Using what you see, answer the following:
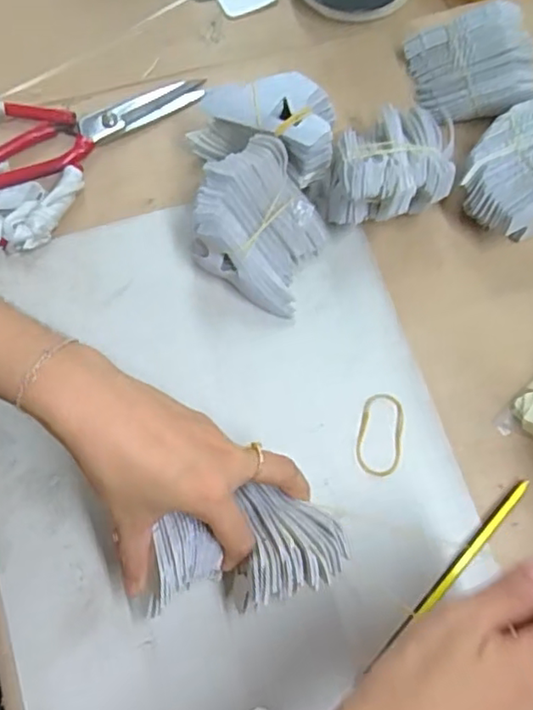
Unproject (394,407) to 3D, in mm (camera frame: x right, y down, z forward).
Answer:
(85, 36, 424)

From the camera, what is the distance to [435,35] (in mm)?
478

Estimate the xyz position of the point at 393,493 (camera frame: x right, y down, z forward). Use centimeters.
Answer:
(8.2, 9.1, 41.0)

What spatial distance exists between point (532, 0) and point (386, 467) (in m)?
0.401

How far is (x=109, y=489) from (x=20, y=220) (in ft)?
0.721

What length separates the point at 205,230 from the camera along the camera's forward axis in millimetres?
395

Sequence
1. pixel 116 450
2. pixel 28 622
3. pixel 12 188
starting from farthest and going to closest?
pixel 12 188, pixel 28 622, pixel 116 450

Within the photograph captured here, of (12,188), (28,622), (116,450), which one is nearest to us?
(116,450)

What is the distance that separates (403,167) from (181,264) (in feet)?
0.537

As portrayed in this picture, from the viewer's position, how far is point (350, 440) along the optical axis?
41.8cm

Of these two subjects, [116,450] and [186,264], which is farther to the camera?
[186,264]

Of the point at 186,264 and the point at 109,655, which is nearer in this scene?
the point at 109,655

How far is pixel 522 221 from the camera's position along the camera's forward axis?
0.430 m

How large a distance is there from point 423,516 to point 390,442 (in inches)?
2.01

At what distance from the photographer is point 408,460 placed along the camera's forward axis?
1.369ft

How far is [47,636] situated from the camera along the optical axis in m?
0.371

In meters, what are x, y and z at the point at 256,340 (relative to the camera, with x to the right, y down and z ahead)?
(-0.008, -0.010, 0.431)

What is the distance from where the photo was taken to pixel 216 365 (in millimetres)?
424

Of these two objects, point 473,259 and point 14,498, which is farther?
point 473,259

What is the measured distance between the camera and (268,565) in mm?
337

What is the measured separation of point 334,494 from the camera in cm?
40.7

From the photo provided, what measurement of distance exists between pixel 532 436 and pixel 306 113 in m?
0.260

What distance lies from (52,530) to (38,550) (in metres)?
0.015
